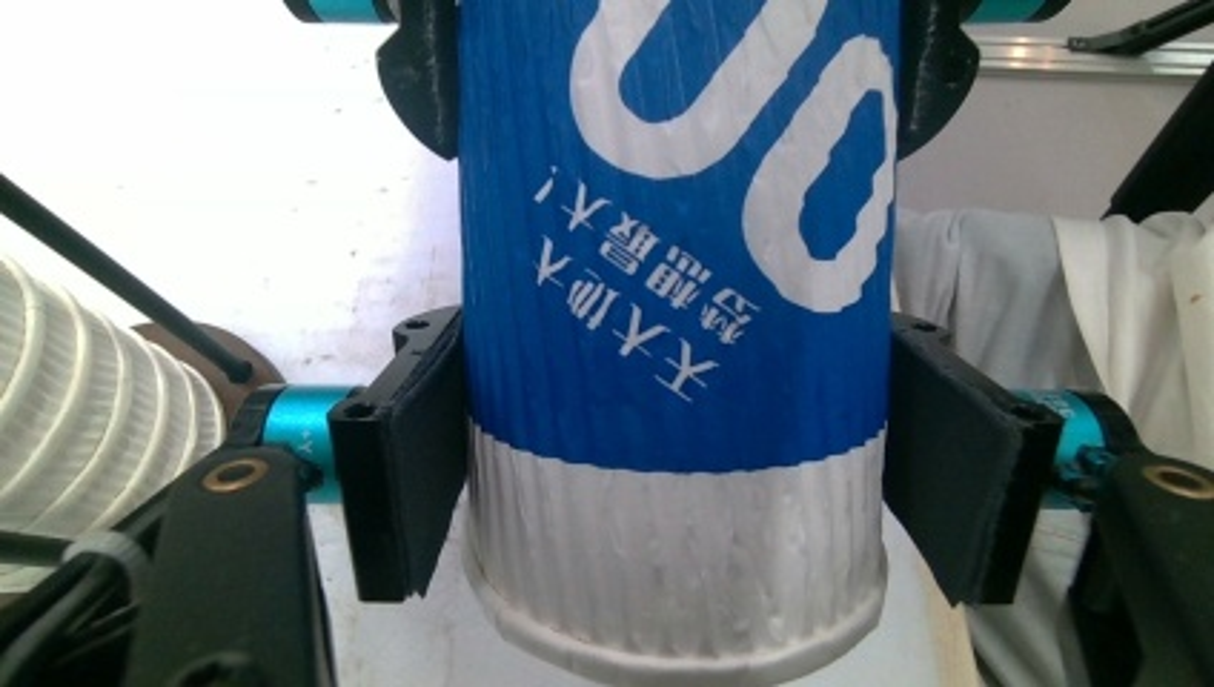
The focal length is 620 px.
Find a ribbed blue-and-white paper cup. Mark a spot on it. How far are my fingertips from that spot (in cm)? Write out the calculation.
Where the fingertips would meet: at (660, 383), depth ≈ 11.4 cm
Ribbed blue-and-white paper cup: at (677, 124), depth ≈ 6.0 cm
Forward = object depth - fingertip depth = 6.0 - 11.4 = -5.4 cm
Right of the fingertips ≈ -0.3 cm
Down from the fingertips ≈ -2.9 cm
Total distance = √(forward² + right² + down²) = √((-5.4)² + (-0.3)² + (-2.9)²) = 6.1 cm
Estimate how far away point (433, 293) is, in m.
0.24
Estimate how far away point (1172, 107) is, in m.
1.07
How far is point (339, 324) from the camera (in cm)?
23.4
